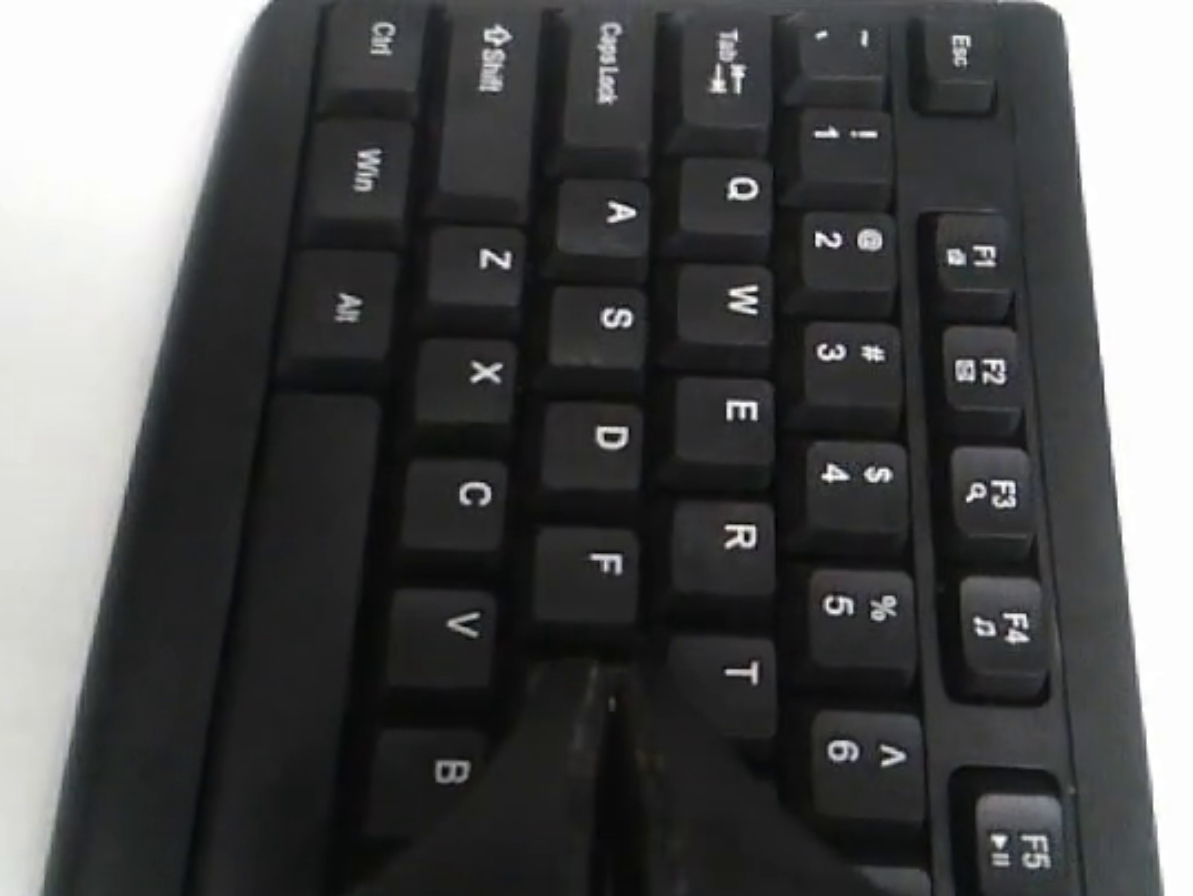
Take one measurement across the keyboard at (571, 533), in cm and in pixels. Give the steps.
Real span ≈ 14.3 cm
Edges: (118, 533), (1118, 533)
Span in the image = 1118 − 118 = 1000 px
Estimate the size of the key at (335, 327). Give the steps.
Real span ≈ 2.2 cm
Edges: (331, 387), (342, 251)
Span in the image = √((342 − 331)² + (387 − 251)²) = 136 px
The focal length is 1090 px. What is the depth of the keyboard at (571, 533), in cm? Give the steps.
Distance from the camera = focal length × real span ÷ span in the image = 1090 × 14.3 ÷ 1000 = 15.6 cm
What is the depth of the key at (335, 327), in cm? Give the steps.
Distance from the camera = focal length × real span ÷ span in the image = 1090 × 2.2 ÷ 136 = 17.6 cm
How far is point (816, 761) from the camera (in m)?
0.142
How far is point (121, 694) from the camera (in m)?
0.150
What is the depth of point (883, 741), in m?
0.143
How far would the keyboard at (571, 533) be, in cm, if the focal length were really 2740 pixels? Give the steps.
Distance from the camera = focal length × real span ÷ span in the image = 2740 × 14.3 ÷ 1000 = 39.2 cm
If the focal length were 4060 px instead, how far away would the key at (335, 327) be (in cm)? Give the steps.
Distance from the camera = focal length × real span ÷ span in the image = 4060 × 2.2 ÷ 136 = 65.7 cm
